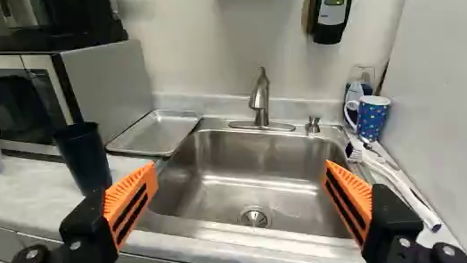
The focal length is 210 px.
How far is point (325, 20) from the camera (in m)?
0.667
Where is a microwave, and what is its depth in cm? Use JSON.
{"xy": [109, 87], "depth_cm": 67.4}
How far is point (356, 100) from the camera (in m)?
0.761
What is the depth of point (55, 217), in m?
0.468
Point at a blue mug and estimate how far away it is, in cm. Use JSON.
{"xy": [375, 120], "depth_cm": 69.4}
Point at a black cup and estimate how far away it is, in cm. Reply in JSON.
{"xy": [86, 156], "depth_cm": 47.3}
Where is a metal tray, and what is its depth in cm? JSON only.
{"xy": [156, 135], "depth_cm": 79.9}
